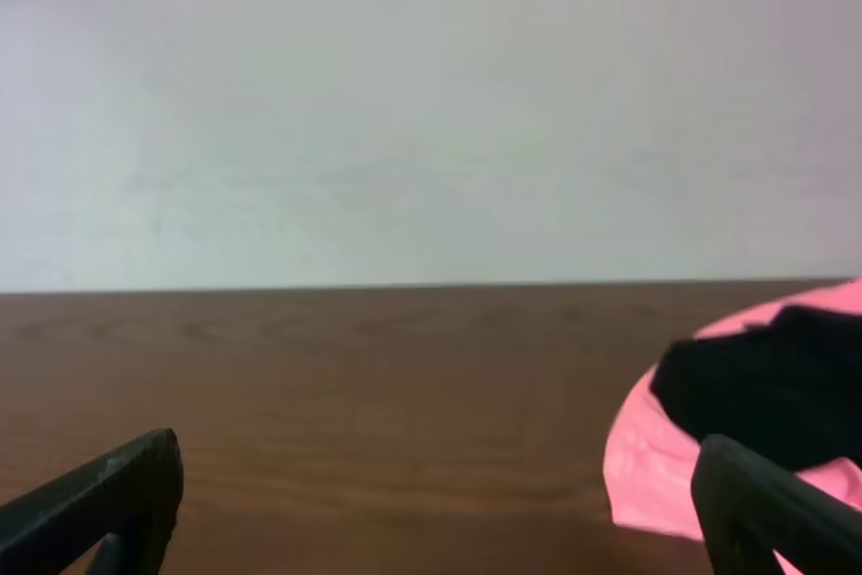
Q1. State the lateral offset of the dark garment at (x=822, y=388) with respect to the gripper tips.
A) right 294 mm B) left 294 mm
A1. A

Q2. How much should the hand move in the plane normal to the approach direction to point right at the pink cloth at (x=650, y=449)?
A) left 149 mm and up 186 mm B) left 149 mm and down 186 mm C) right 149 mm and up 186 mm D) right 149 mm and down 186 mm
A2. D

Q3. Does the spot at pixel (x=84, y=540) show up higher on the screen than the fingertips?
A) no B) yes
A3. A

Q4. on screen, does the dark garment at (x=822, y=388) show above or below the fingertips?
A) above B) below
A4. A

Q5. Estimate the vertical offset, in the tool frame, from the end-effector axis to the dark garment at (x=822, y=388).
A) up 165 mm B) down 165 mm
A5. B

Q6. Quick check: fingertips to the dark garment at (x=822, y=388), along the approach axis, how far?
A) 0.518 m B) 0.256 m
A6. B

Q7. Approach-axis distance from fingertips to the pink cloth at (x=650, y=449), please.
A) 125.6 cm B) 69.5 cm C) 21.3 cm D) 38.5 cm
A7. C

